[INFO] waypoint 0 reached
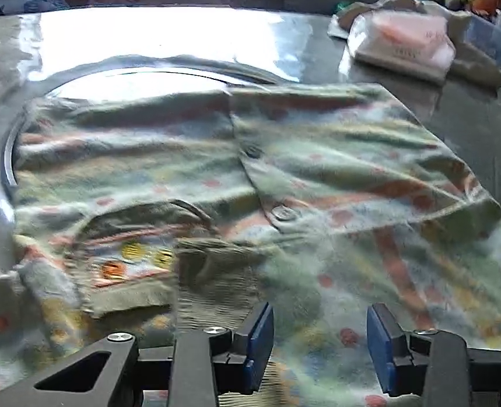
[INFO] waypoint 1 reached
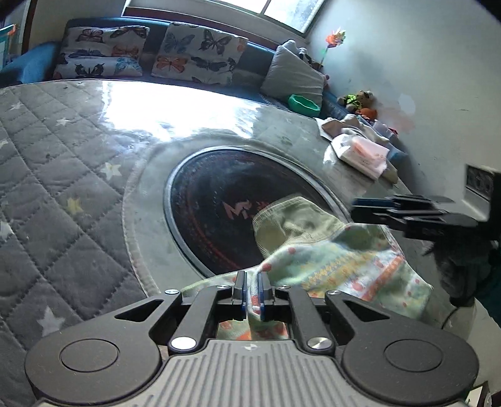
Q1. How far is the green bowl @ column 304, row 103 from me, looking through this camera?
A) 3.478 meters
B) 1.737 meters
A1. B

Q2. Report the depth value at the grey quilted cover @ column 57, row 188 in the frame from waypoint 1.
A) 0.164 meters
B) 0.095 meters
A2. A

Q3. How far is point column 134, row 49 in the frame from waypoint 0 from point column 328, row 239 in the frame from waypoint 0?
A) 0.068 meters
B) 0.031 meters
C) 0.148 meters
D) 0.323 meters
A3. D

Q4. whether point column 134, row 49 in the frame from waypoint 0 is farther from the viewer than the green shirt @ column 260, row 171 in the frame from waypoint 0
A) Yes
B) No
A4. A

